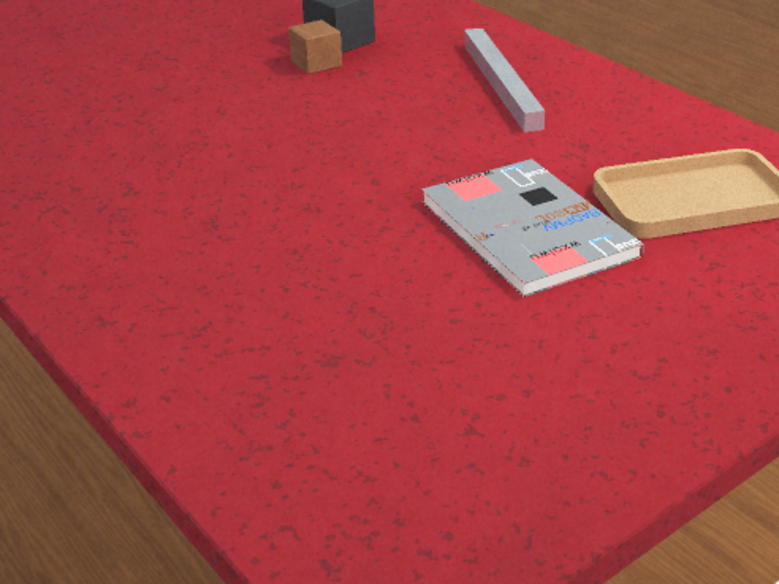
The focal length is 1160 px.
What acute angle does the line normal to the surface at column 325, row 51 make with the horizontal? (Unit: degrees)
0
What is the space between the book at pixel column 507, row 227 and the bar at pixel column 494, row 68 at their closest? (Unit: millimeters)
87
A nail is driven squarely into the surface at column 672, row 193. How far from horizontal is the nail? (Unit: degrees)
90
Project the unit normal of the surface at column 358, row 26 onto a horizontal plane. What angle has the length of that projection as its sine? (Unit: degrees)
90
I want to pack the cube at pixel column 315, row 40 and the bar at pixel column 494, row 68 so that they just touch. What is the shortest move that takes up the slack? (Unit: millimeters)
157
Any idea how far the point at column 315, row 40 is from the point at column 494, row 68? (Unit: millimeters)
212
